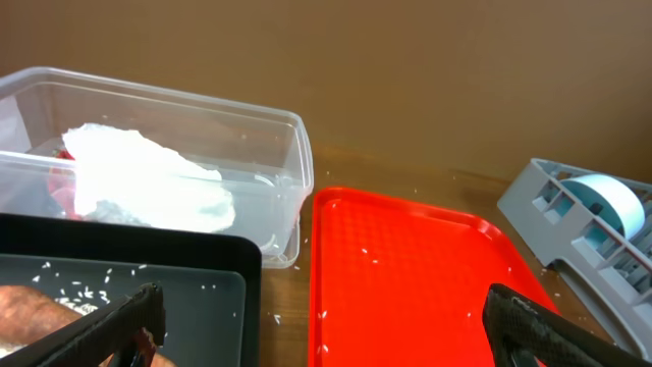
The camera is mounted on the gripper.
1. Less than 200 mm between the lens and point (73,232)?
no
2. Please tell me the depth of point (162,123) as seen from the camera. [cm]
43.2 cm.
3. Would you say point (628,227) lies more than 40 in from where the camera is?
no
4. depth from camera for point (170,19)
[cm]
It's about 49.3 cm away.
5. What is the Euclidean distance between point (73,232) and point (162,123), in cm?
18.6 cm or so.
